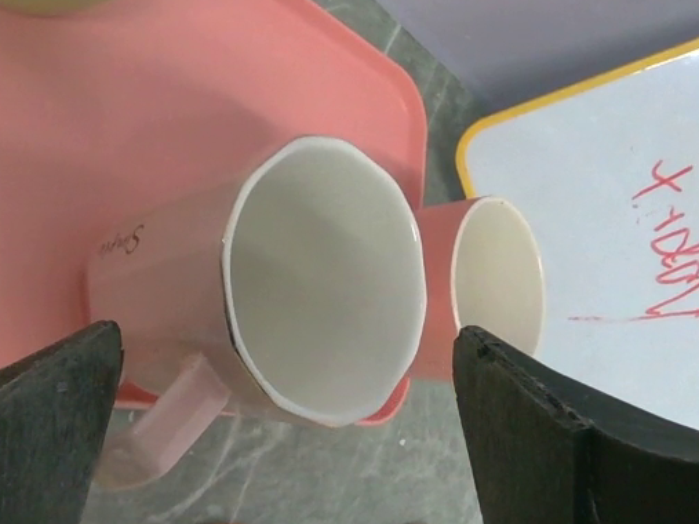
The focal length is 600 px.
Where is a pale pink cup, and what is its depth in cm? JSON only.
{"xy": [257, 284], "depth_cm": 22.2}
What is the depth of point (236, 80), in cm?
29.6
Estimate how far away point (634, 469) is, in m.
0.065
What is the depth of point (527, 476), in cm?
9.7
